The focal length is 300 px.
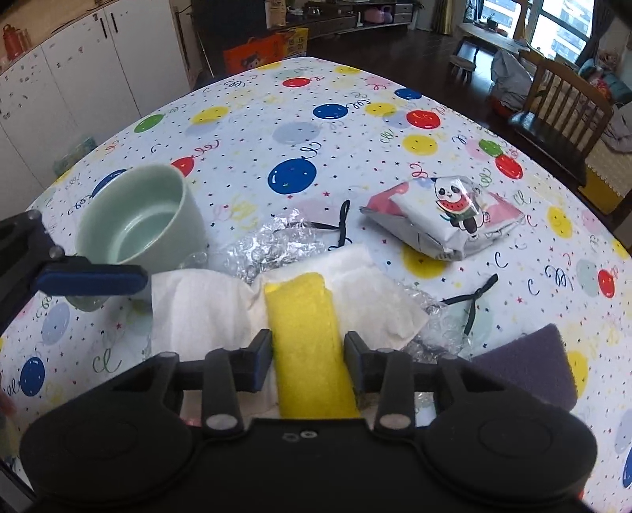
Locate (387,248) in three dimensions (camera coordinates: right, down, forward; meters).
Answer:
(0.059, -0.016, 0.222)

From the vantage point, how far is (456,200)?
0.210 meters

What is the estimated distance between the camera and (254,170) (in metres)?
0.268

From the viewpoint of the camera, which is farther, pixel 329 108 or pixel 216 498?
pixel 329 108

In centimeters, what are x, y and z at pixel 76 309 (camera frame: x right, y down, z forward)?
(-20.6, 3.6, 19.7)

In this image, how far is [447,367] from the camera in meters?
0.086

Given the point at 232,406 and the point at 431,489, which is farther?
the point at 232,406

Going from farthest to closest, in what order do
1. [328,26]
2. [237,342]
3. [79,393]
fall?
[328,26], [79,393], [237,342]

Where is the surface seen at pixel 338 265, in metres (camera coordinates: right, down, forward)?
(0.016, -0.002, 0.169)

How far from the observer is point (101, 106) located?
4.039 ft

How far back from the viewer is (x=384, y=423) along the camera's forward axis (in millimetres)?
61

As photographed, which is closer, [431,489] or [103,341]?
[431,489]

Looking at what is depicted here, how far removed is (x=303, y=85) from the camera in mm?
362

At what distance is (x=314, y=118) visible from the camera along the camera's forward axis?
31.4cm

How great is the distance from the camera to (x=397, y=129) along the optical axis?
303 mm

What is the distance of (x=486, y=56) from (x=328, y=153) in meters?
3.706

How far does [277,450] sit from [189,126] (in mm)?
374

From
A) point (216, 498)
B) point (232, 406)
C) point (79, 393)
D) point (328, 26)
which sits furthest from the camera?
point (328, 26)

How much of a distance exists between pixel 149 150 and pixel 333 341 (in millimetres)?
318

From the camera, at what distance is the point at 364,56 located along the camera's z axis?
6.979ft

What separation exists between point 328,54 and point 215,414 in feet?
9.339

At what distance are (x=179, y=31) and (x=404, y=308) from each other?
94.47 inches

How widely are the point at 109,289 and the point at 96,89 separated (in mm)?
1869
